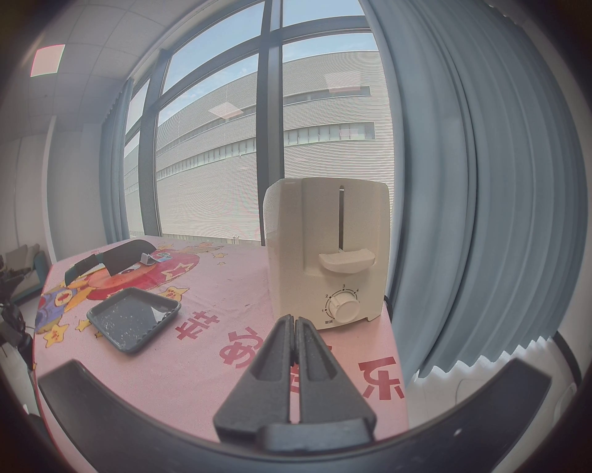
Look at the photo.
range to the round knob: 13 cm
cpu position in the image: No cpu in view
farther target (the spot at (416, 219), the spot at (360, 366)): The spot at (416, 219)
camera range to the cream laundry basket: No cream laundry basket in view
